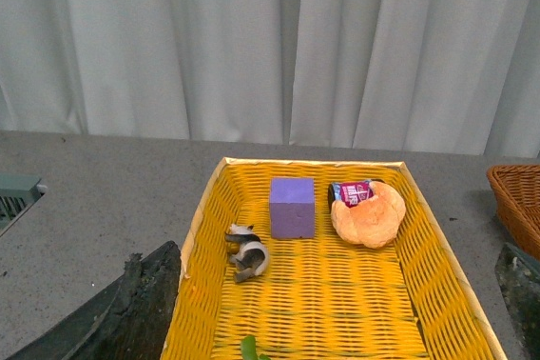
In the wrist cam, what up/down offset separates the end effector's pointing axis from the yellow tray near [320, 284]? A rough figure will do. down 25 cm
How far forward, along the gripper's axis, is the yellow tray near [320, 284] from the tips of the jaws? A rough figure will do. roughly 24 cm
